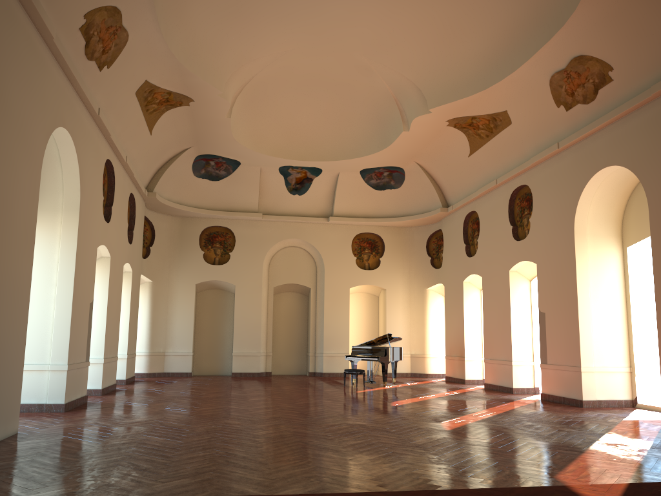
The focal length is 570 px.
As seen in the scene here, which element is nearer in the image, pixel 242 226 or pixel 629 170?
pixel 629 170

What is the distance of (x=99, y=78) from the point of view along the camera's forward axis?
1034 centimetres

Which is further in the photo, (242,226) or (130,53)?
(242,226)

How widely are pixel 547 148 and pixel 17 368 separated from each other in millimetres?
10885

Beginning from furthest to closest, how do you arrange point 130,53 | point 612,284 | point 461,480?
point 612,284, point 130,53, point 461,480

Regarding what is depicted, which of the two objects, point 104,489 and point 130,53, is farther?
point 130,53

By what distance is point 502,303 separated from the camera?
48.3 ft

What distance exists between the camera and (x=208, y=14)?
11621 millimetres

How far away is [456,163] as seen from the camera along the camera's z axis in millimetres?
16606

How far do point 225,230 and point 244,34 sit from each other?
8.38 metres

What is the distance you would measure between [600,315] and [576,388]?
1554 mm

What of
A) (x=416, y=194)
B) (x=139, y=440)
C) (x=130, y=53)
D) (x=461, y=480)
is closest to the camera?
(x=461, y=480)

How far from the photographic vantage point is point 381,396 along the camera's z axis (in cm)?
1288

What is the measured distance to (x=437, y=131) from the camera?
50.1 feet

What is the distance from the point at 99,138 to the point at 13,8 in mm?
4657

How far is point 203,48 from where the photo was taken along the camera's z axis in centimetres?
1217

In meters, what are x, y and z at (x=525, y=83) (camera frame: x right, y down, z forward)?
(4.12, -3.58, 12.07)

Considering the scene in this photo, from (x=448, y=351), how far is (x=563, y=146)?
8.28m

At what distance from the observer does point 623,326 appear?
1167cm

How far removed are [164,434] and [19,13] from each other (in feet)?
18.4

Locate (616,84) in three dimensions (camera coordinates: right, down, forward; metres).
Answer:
(5.14, -3.04, 10.28)

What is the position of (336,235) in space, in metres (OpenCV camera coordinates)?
(0.22, -0.65, 20.21)

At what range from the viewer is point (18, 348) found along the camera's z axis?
7.44 meters
